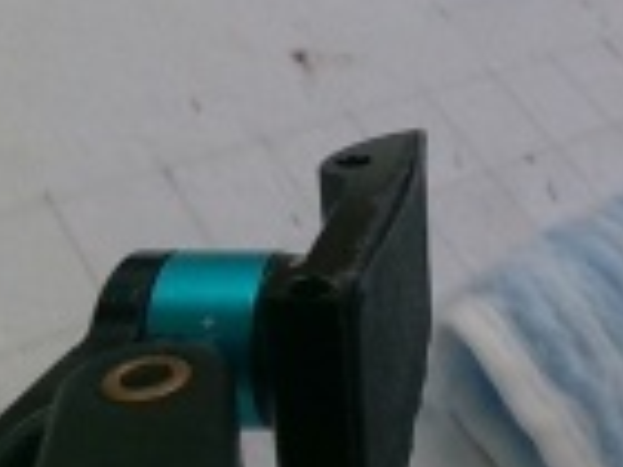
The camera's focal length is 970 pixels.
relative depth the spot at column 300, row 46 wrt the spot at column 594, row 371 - 5.1 cm.
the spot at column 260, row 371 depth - 7.9 cm.
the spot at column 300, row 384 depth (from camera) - 7.6 cm.
